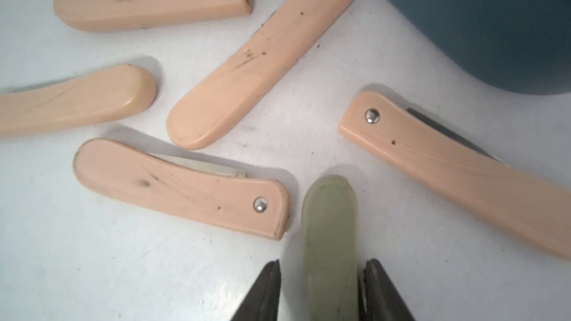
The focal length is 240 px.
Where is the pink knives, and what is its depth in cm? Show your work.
Pixel: (179, 187)
Edges: (73, 159), (289, 213)
Size in pixels = sqrt((289 - 73)^2 + (213 - 159)^2) = 223 px
Physical size: about 9.8 cm
Distance from the camera = focal length * physical size / size in pixels = 240 * 9.8 / 223 = 10.5 cm
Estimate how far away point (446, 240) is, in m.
0.096
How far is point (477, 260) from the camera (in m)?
0.093
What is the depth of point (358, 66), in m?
0.108
